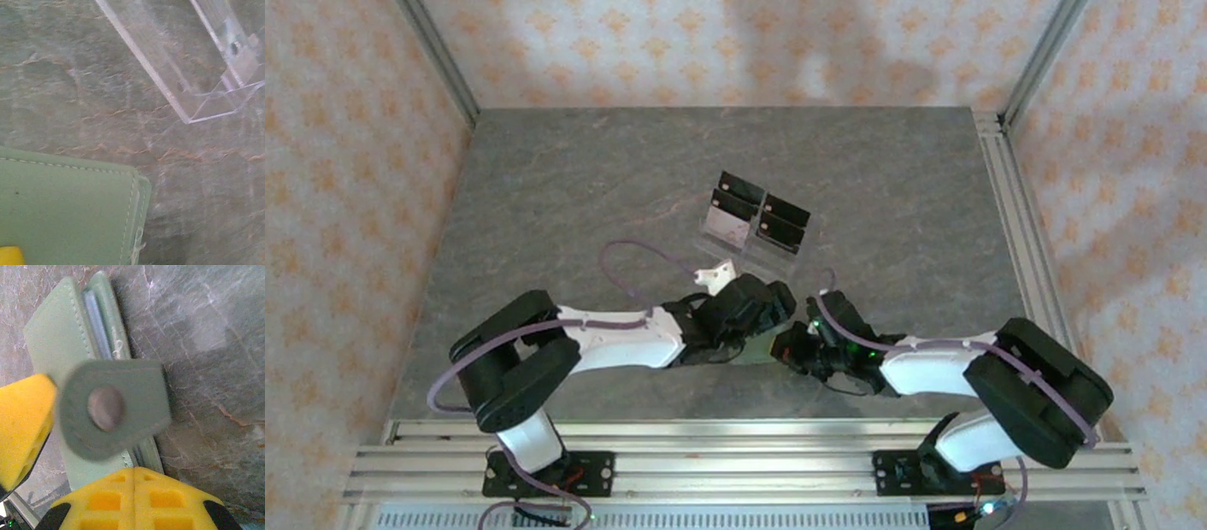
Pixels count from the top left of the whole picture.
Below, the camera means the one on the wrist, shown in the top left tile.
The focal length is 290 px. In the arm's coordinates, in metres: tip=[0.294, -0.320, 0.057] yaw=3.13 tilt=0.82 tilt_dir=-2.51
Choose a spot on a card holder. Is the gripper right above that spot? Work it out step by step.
Card holder: pixel (32, 213)
Going straight down, the gripper lands at: (118, 234)
Offset right in the picture ≈ -0.032 m
Offset up in the picture ≈ 0.014 m
Picture right, in the arm's axes = (cos(yaw), sin(yaw)) = (cos(3.13), sin(3.13)) = (-1.000, 0.012)
Picture up, in the arm's axes = (-sin(yaw), cos(yaw)) = (-0.012, -1.000)
Move = offset right × picture right + offset up × picture up = -0.032 × (-1.000, 0.012) + 0.014 × (-0.012, -1.000) = (0.032, -0.014) m
Target = tip + move = (0.294, -0.320) + (0.032, -0.014) = (0.326, -0.334) m
Length of the move = √(0.032² + (-0.014)²) = 0.035 m
Lined up (within 0.02 m)? 0.035 ≥ 0.02, so no
